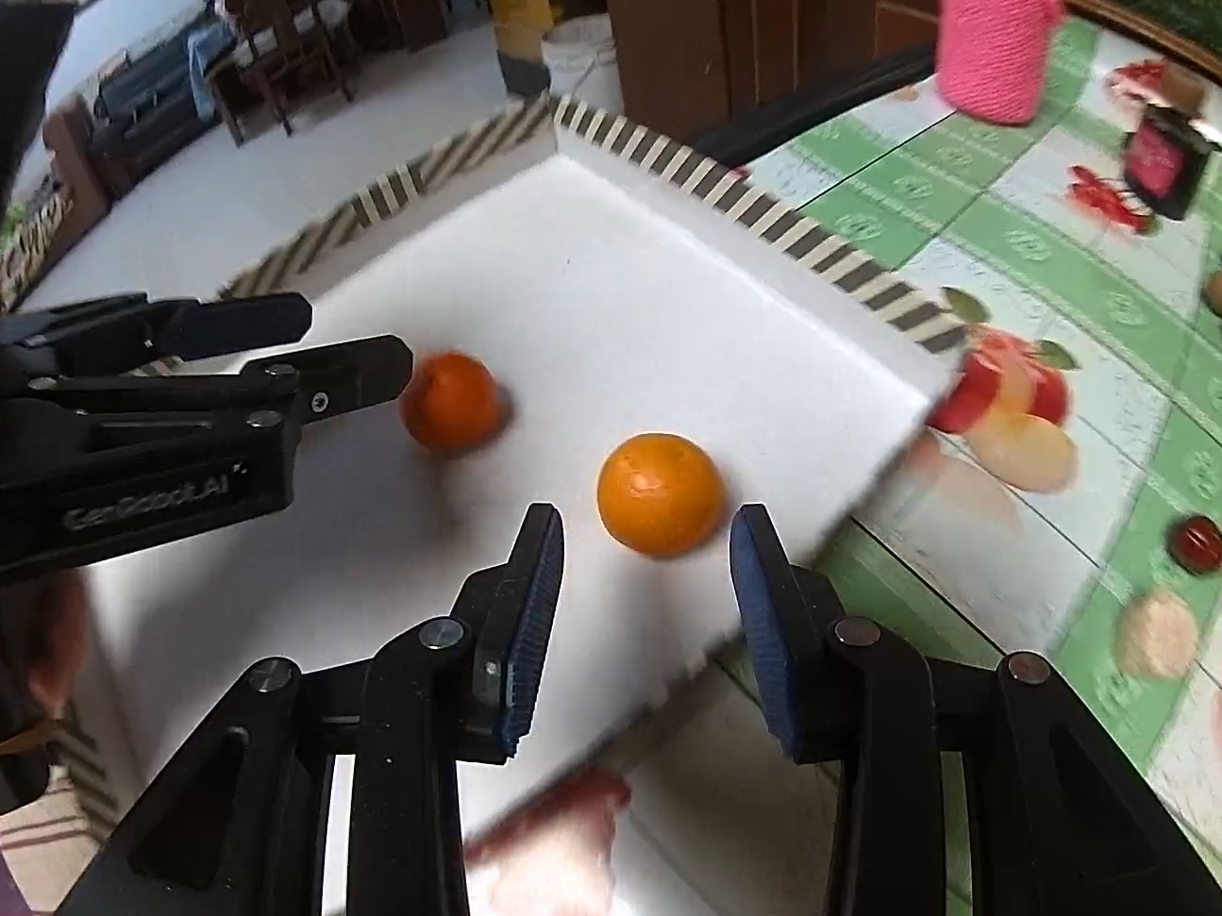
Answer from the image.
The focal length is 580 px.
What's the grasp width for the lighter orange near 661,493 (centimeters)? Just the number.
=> 3.4
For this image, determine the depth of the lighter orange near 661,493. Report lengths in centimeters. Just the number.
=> 14.6
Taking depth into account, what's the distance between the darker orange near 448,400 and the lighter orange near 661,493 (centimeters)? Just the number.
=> 7.4
